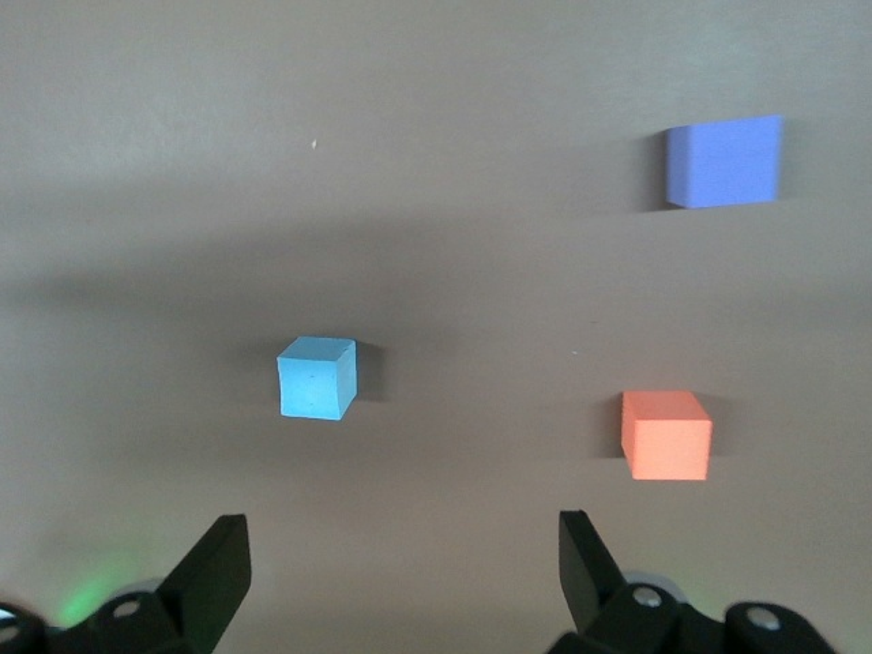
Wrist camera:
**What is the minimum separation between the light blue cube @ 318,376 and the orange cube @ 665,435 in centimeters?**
25.5

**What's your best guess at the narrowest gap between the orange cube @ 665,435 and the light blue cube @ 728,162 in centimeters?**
17.7

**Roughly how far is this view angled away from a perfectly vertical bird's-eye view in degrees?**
21

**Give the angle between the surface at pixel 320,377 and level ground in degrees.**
8

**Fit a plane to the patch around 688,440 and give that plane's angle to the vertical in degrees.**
84

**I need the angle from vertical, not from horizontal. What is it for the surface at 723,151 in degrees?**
88

